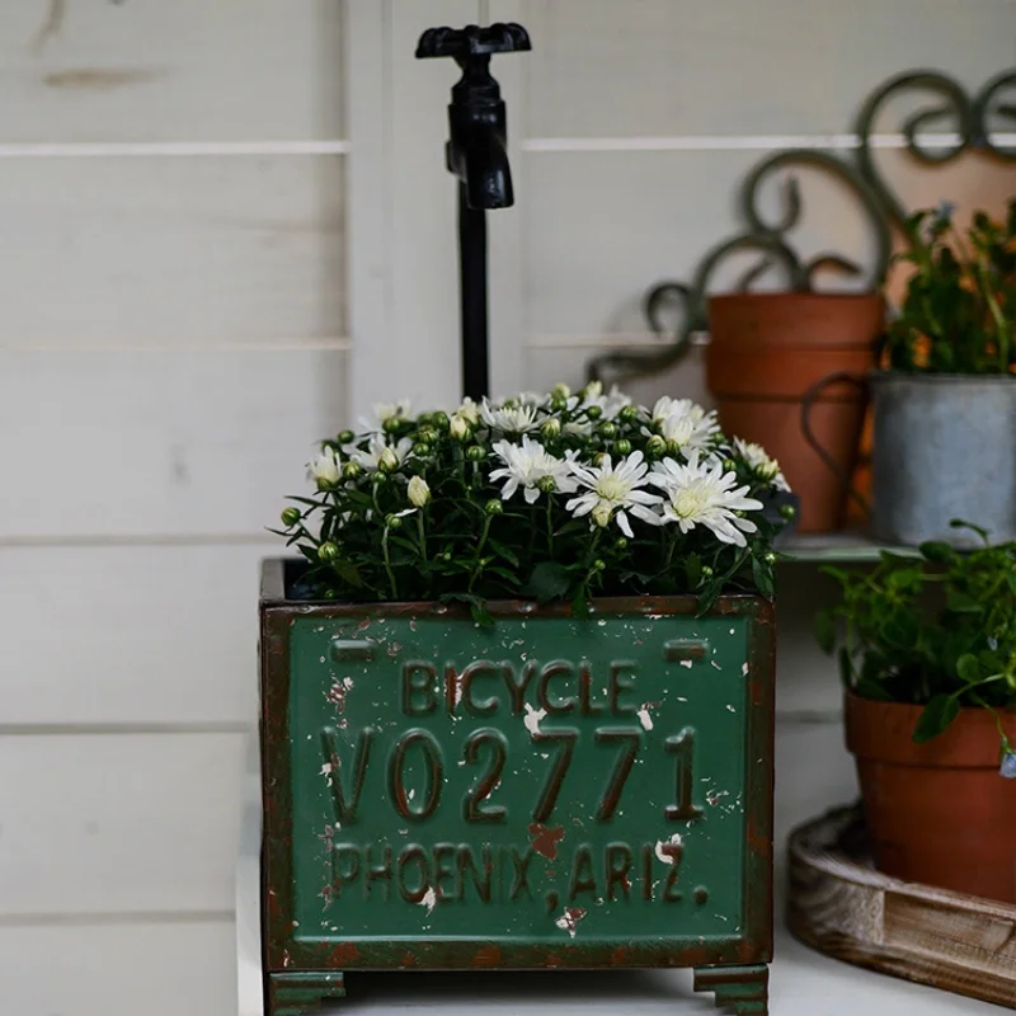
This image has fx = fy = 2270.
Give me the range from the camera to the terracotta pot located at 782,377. About 38 inches.
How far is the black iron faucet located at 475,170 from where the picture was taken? About 34 inches.
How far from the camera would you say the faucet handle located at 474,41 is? About 34 inches.
